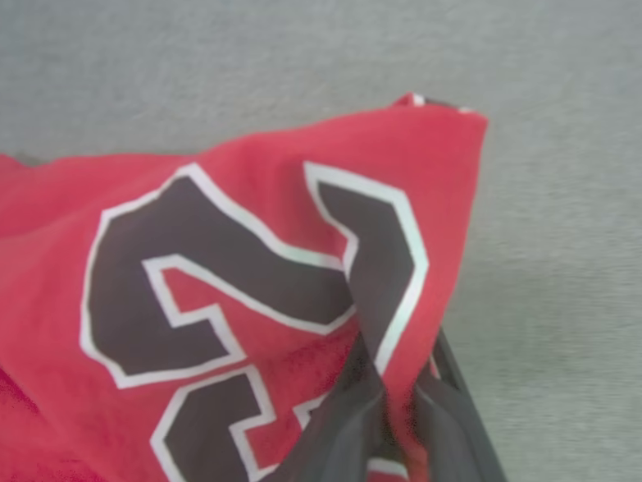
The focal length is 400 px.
Estimate the depth separation of pixel (6, 6) relative to pixel (432, 62).
3.4 cm
How far off is pixel (472, 268) from whoever took this picture?
17.6 cm
Compare pixel (490, 294) with pixel (160, 112): which one is closer to the camera?
pixel (490, 294)
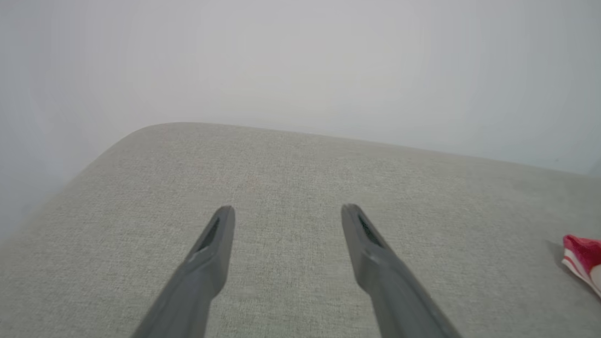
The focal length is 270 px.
Estimate the depth separation of pixel (416, 27) relative to pixel (258, 220).
24.6 cm
How far off is pixel (26, 91) from whoever took this picture?
57.8 cm
Compare pixel (111, 164) with the pale wall at pixel (290, 53): which one is closer to the camera?
pixel (111, 164)
